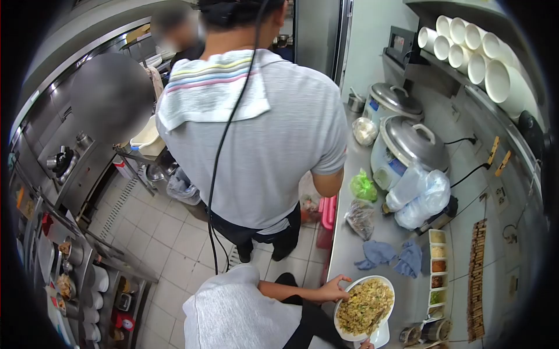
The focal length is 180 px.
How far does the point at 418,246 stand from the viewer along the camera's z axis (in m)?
0.600

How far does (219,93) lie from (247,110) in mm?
52

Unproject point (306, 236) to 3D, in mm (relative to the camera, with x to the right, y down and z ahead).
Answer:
(199, 527, 1461)

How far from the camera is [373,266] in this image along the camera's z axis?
0.573m

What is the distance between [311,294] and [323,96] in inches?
17.74

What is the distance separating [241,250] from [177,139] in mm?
1038

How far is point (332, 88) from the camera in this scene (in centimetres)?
26.9

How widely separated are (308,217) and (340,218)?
29.61 inches

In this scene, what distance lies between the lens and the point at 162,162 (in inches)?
42.88

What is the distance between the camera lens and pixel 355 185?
0.830 m

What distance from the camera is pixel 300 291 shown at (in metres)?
0.389

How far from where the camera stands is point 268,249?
139.7 cm

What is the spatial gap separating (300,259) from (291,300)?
41.41 inches

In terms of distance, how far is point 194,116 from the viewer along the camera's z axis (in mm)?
260

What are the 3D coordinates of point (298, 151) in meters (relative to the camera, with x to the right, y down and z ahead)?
(0.026, -0.040, 0.301)

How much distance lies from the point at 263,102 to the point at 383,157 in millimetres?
698

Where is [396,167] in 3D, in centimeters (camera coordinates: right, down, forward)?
(49.5, -3.0, 67.3)

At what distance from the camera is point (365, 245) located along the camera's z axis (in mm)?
634
